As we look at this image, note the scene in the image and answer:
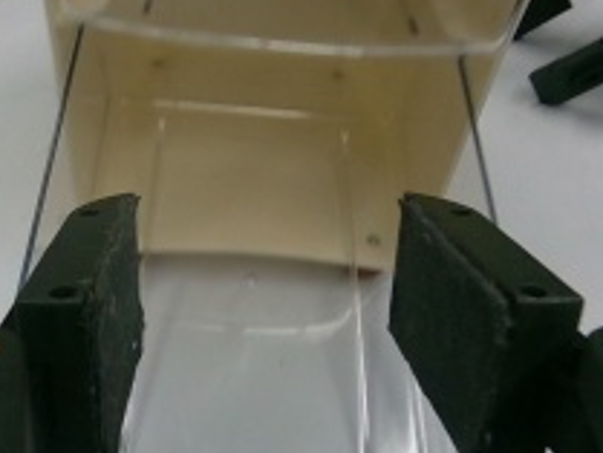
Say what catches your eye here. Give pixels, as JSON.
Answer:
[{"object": "clear drawer", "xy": [269, 379]}]

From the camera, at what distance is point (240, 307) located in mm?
236

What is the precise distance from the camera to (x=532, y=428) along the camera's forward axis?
0.083 meters

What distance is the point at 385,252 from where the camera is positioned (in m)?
0.245

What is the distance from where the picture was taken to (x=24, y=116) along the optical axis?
11.96 inches

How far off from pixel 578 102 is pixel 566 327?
1.122 feet

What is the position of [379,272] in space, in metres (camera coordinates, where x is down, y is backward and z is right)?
(0.019, -0.260, 0.031)

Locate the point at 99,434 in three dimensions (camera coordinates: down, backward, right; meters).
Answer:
(0.027, -0.076, -0.026)

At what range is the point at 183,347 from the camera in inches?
8.60

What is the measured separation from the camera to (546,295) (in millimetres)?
79

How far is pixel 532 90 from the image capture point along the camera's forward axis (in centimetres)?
38.9

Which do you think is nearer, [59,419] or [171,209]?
[59,419]

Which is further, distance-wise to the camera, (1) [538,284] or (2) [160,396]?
(2) [160,396]

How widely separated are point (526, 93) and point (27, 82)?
28.3 centimetres

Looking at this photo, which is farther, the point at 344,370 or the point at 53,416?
the point at 344,370

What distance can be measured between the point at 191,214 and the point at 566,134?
22.4cm

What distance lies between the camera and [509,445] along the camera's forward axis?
8.3 centimetres

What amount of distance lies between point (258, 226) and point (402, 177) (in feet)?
0.208
